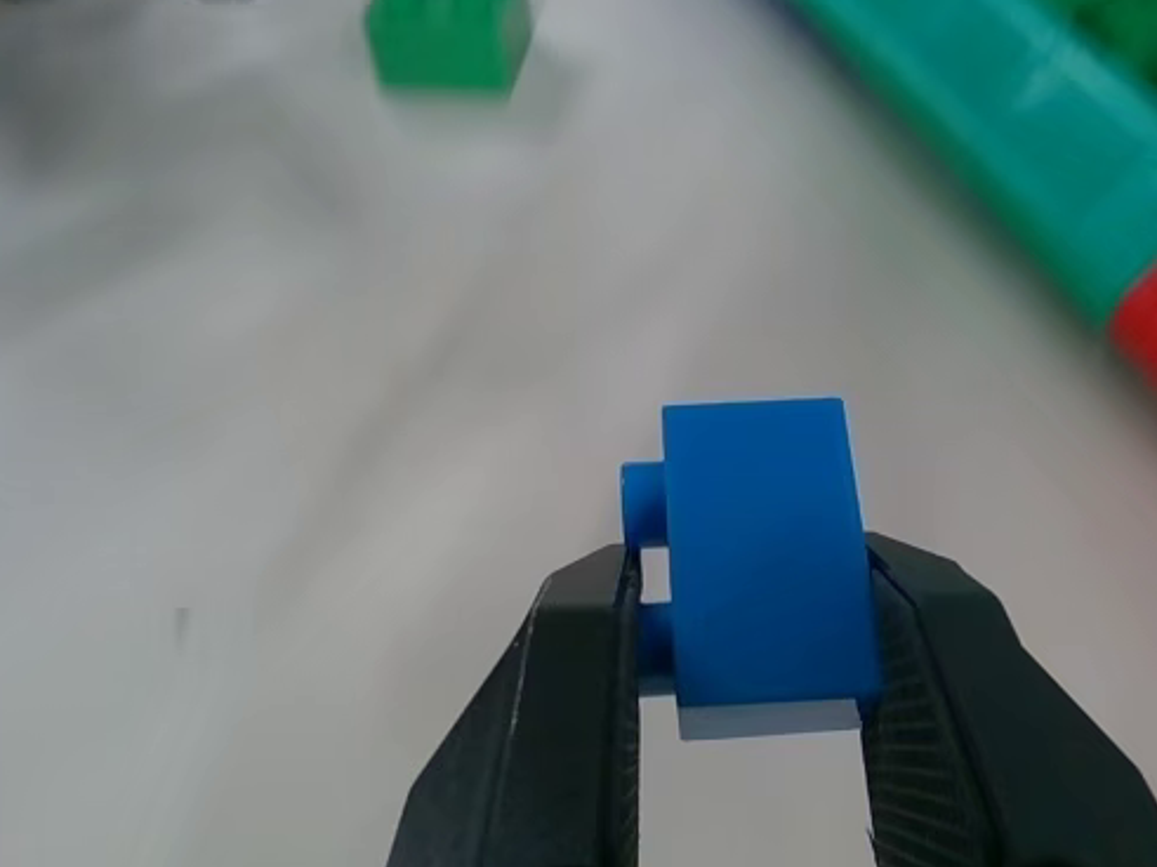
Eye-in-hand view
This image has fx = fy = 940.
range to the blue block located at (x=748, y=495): 9 cm.
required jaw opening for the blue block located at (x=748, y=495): 2 cm.
